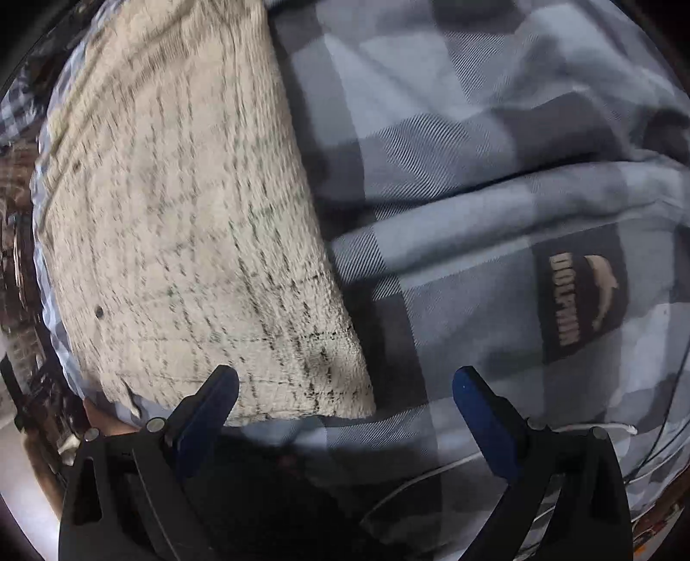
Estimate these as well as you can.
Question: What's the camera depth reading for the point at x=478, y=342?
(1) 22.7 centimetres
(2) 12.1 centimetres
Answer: (2)

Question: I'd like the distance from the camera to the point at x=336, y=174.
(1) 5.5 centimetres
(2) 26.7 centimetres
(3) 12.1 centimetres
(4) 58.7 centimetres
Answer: (3)

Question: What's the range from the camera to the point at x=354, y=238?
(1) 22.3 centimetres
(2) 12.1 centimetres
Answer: (2)

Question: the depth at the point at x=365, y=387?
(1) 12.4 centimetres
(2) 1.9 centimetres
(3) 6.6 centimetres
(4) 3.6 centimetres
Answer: (1)

